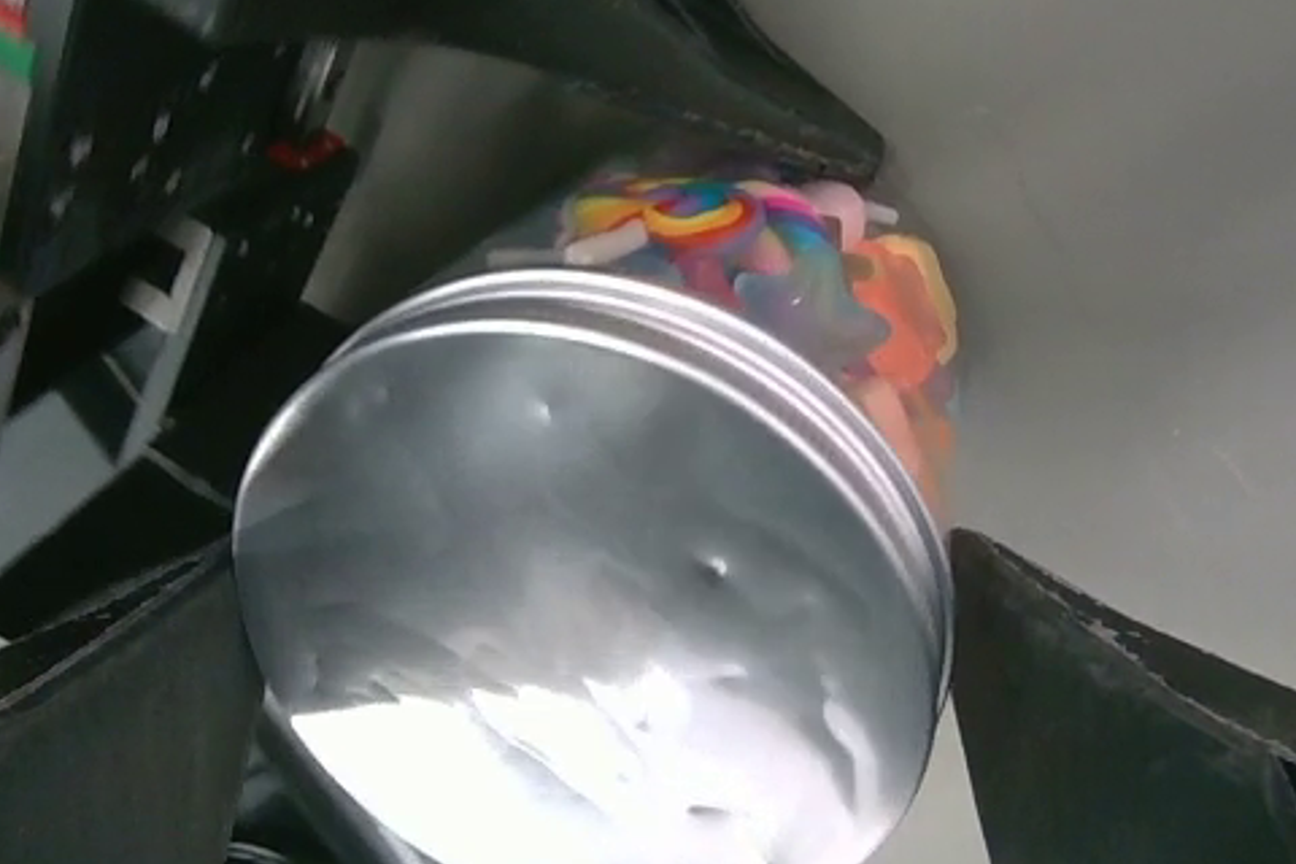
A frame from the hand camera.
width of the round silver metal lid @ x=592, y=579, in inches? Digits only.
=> 3.0
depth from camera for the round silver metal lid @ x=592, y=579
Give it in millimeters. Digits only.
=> 106
